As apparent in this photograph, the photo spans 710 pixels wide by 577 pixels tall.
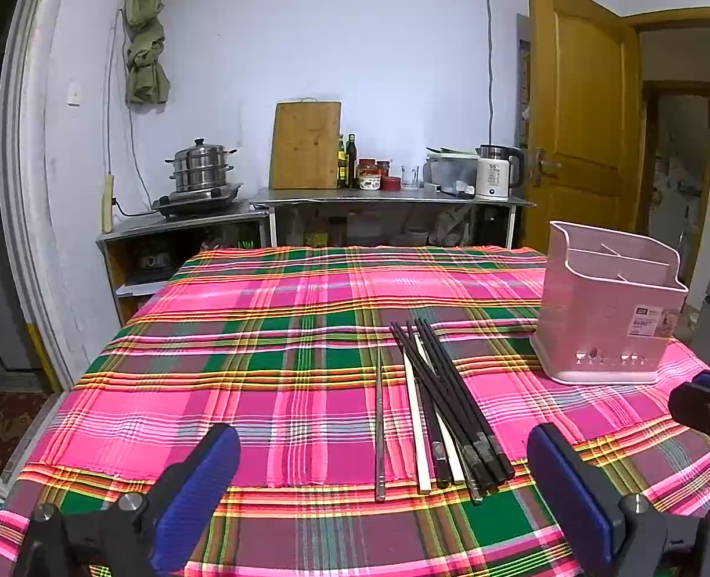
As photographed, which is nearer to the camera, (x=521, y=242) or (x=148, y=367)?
(x=148, y=367)

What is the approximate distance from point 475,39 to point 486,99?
0.361 m

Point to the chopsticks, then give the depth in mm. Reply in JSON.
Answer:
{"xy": [435, 421], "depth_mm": 255}

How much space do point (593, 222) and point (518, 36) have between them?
1148mm

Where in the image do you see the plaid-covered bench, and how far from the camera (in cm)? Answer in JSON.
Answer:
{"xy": [269, 332], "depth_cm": 39.3}

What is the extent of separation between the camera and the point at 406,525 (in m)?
0.175

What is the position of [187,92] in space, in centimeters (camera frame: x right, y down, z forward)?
(-83.2, -97.9, 143.7)

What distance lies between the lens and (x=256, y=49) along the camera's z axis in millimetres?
1421

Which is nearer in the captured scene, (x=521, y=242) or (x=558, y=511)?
(x=558, y=511)

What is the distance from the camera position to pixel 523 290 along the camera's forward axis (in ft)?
1.664

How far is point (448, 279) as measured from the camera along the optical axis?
53.3 centimetres

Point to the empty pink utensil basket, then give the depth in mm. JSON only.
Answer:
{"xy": [607, 308], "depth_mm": 262}

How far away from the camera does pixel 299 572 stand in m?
0.146

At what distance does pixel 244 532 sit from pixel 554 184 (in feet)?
5.829

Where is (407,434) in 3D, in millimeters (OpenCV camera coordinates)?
(38, 108, 247)

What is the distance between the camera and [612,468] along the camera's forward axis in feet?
0.620

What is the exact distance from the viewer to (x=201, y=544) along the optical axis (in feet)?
0.512

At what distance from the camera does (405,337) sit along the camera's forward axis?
1.220 ft

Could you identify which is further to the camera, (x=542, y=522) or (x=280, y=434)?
(x=280, y=434)

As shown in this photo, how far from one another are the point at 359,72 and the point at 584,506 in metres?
1.851
